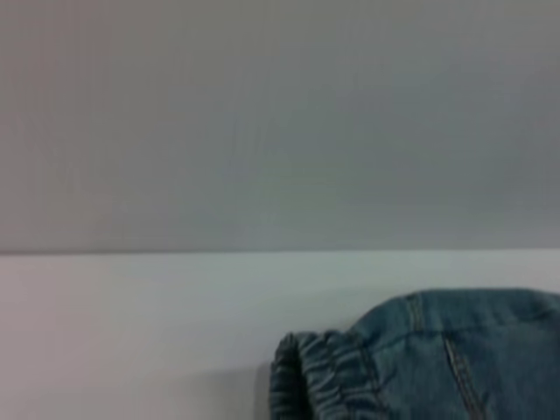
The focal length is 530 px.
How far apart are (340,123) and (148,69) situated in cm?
12.8

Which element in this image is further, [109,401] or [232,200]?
[232,200]

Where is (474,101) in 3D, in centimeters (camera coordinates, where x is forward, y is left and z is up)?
(36.4, -13.6, 7.5)

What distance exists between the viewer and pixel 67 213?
36.4 cm

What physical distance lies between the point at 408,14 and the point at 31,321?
11.43 inches

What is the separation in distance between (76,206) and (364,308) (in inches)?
8.22

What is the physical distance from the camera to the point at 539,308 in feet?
1.20

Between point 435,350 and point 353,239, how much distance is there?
0.403ft

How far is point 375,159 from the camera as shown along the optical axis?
380 mm

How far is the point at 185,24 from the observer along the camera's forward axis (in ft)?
0.97

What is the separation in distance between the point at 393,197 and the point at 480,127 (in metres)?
0.08

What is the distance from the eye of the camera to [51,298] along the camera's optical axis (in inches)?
13.51

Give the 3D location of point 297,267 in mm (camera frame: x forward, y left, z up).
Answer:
(399, -18, -41)

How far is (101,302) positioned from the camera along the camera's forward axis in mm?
346

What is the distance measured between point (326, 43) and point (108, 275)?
210mm

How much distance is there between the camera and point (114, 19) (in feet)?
0.94

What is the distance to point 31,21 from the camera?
0.28 meters

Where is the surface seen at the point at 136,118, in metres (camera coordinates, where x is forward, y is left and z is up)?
(0.327, 0.083, 0.058)

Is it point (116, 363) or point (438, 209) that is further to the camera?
point (438, 209)

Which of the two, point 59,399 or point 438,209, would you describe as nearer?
point 59,399

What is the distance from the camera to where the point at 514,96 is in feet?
1.21
